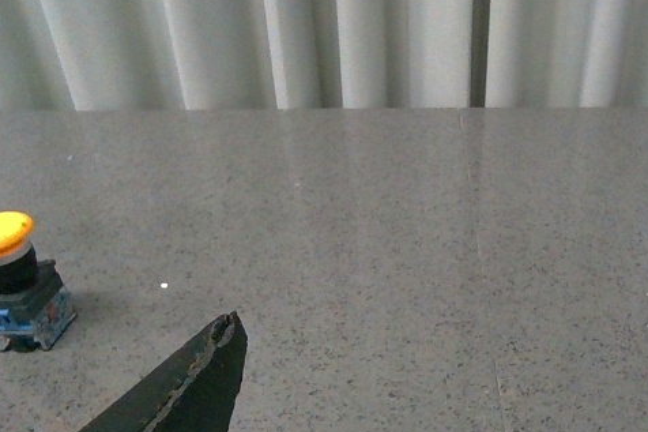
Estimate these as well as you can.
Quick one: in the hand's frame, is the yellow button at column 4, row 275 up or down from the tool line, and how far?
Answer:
down by 110 mm
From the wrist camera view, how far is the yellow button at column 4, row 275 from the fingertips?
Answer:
297 mm
